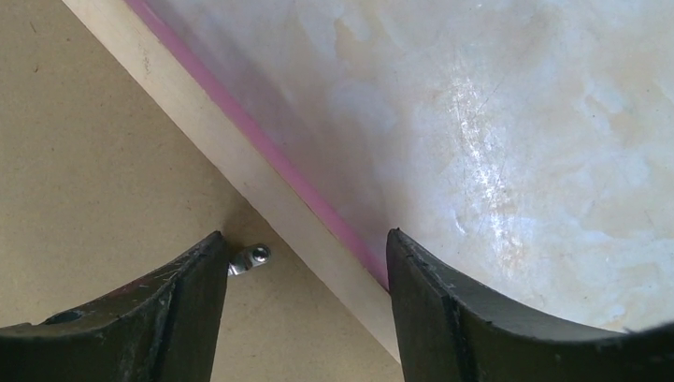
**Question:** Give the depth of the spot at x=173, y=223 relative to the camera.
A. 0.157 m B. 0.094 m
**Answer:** A

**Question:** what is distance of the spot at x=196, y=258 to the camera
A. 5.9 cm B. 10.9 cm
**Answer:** B

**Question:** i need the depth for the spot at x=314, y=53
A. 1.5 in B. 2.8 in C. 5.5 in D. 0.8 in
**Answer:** C

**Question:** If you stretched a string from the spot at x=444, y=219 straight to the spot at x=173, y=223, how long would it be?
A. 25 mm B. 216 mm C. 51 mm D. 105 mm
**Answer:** D

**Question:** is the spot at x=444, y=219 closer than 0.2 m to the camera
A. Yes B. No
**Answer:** A

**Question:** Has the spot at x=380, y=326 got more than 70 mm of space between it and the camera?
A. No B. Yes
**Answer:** B

